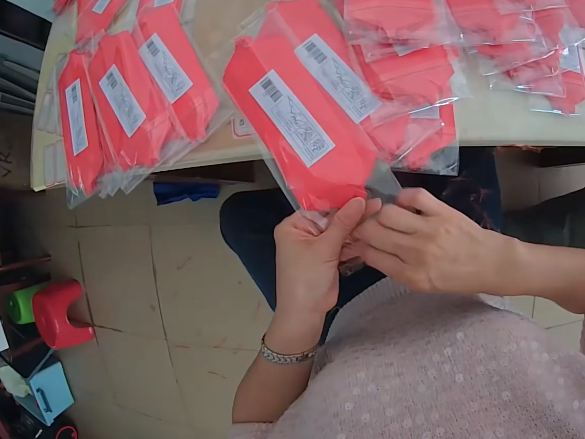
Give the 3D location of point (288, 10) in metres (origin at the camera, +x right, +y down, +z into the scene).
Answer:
(-0.010, -0.207, 0.268)

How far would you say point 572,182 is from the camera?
3.008 feet

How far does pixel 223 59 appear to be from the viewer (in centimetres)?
28.6

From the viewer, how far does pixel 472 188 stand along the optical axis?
477 mm

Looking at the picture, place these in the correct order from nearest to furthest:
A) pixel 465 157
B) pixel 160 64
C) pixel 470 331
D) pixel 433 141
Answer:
pixel 470 331, pixel 433 141, pixel 160 64, pixel 465 157

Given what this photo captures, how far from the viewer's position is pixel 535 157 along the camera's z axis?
3.188 feet

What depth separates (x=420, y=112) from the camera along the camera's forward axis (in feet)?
0.804

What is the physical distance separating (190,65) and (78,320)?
1.669 metres

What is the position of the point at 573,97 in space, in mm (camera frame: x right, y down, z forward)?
(286, -126, 214)

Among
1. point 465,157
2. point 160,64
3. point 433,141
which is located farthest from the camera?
point 465,157

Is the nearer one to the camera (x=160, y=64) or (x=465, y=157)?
(x=160, y=64)

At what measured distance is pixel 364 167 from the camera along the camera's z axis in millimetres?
260

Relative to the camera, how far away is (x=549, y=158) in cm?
92.8

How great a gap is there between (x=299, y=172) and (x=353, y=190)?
0.049 m

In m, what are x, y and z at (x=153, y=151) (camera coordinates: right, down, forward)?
(-0.141, -0.066, 0.293)

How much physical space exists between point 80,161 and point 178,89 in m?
0.159

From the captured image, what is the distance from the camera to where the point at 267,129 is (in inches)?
10.88

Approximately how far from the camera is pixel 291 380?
0.929 feet

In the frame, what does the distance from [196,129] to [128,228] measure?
3.921 feet

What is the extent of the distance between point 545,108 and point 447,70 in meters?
0.119

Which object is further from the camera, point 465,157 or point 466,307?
point 465,157

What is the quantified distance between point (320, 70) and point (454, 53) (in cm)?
12.4

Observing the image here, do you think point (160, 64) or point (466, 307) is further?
point (160, 64)
